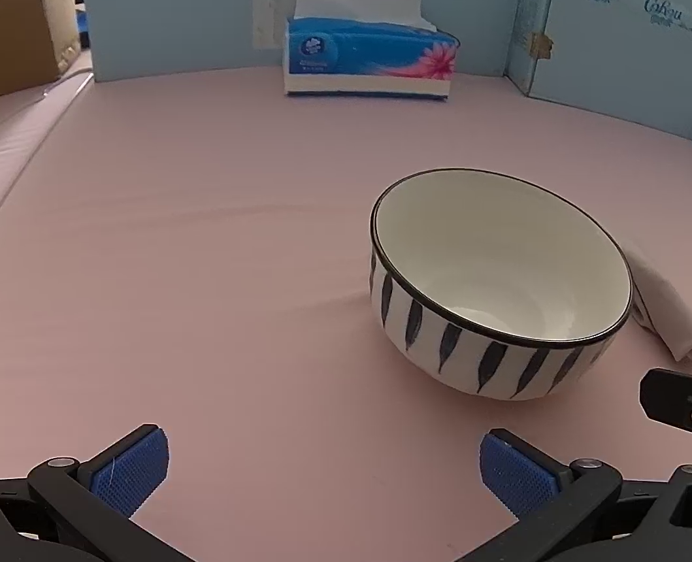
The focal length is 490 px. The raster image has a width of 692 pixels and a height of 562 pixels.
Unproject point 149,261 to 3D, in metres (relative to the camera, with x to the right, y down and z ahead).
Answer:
(-0.101, -0.012, 0.239)

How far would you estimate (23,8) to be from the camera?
1.297 ft

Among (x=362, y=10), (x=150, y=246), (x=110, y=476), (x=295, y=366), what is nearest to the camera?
(x=110, y=476)

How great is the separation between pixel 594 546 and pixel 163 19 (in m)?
0.531

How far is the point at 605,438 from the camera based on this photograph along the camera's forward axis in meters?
0.179

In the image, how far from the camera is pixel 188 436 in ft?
0.551

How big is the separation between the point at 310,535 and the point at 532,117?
427mm

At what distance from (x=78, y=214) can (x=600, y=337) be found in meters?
0.284

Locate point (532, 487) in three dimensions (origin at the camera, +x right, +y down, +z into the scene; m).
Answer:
(0.043, 0.046, 0.098)

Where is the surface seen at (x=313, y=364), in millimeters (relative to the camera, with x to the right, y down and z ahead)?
(-13, 34, 198)

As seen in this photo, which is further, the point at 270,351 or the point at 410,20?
the point at 410,20

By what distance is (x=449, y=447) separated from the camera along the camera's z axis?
173 mm

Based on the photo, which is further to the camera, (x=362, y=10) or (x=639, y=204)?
(x=362, y=10)

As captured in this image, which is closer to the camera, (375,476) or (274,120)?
(375,476)

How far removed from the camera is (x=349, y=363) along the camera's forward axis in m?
0.200

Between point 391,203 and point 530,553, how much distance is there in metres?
0.158

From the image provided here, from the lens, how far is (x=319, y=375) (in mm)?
194

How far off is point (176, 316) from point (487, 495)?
152 millimetres

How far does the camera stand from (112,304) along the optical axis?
21.5cm

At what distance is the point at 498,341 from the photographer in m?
0.146

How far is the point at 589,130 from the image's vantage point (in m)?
0.439

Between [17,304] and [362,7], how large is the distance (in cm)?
39.4

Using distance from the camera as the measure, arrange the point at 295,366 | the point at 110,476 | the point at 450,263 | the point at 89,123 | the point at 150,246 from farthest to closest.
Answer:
the point at 89,123 > the point at 150,246 > the point at 450,263 > the point at 295,366 > the point at 110,476
